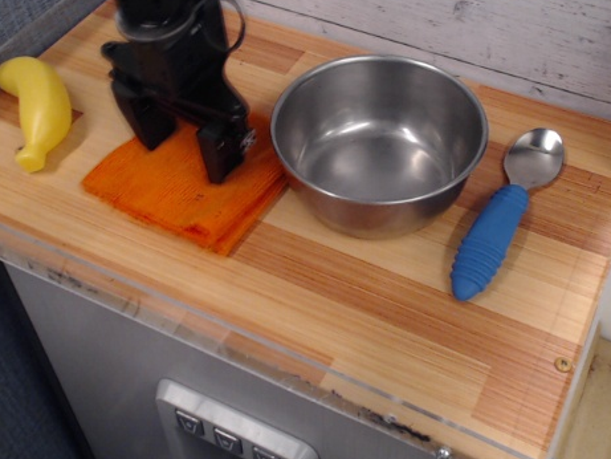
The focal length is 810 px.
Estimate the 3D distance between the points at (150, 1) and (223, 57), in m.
0.07
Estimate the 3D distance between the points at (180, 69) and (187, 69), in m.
0.005
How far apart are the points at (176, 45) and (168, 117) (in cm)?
5.8
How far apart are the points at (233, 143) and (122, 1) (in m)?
0.09
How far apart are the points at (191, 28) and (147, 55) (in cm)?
2.7
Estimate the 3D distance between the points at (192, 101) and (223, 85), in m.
0.02
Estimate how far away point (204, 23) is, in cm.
43.0
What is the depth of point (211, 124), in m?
0.45
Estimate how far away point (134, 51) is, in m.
0.43
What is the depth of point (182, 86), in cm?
43.4
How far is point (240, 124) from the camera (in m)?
0.43
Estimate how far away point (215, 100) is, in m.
0.43
